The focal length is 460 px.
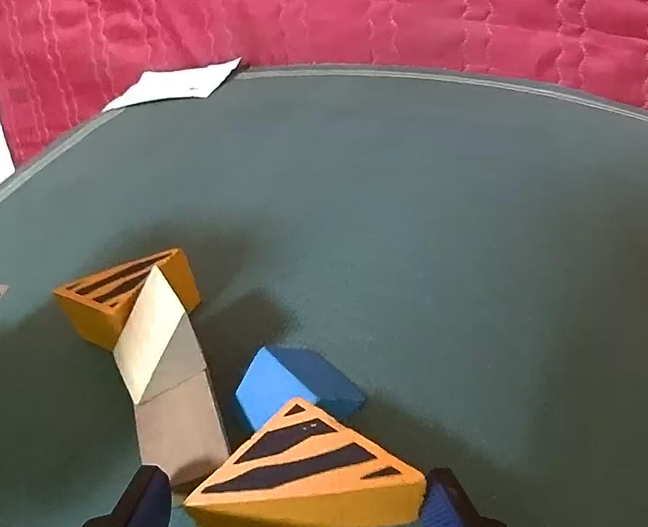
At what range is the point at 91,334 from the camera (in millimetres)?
172

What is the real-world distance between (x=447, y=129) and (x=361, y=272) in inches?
6.86

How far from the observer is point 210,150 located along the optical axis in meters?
0.33

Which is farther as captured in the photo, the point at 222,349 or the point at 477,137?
the point at 477,137

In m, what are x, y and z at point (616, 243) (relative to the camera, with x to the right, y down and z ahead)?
(0.152, -0.017, 0.207)

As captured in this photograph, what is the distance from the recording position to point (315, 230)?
231mm

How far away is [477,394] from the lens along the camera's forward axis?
0.15 meters

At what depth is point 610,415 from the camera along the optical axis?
0.13m

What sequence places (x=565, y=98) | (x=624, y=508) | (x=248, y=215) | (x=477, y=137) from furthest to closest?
(x=565, y=98), (x=477, y=137), (x=248, y=215), (x=624, y=508)

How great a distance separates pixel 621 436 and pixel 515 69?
41.2 centimetres

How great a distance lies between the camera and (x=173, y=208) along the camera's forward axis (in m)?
0.27

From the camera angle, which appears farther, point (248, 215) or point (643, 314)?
point (248, 215)

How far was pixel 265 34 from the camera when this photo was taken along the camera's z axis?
0.50 metres

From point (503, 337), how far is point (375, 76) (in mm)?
346

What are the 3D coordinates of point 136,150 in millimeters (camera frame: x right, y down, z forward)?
(-153, -100, 358)

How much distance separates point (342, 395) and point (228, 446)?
3.9cm

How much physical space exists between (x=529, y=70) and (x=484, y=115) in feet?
0.47

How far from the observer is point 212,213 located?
25.4 centimetres

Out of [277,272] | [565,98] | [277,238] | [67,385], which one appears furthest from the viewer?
[565,98]

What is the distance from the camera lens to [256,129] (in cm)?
34.9

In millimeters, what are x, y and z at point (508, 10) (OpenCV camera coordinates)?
(188, -266, 395)

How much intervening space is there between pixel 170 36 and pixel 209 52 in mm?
62

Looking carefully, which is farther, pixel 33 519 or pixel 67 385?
pixel 67 385
